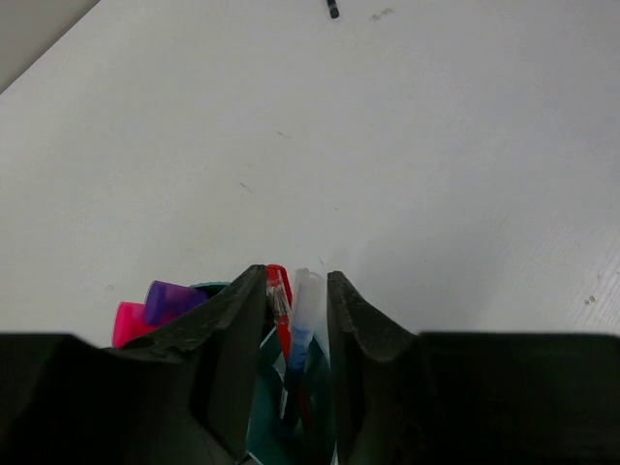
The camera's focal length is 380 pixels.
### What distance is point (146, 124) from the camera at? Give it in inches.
15.7

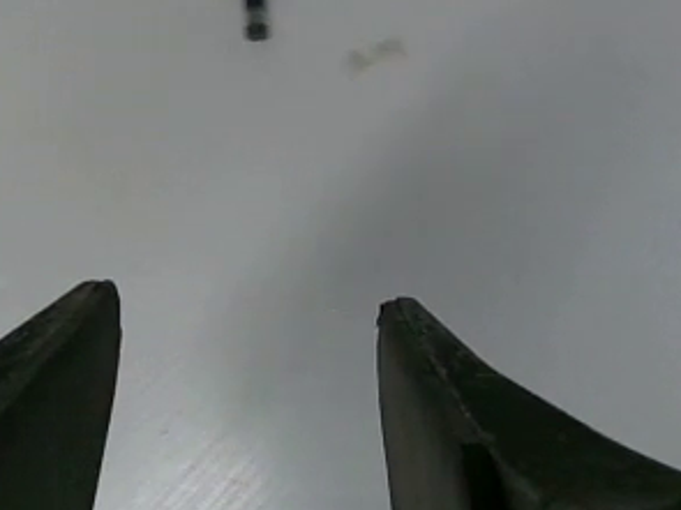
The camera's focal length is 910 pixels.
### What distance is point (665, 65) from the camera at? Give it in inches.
15.0

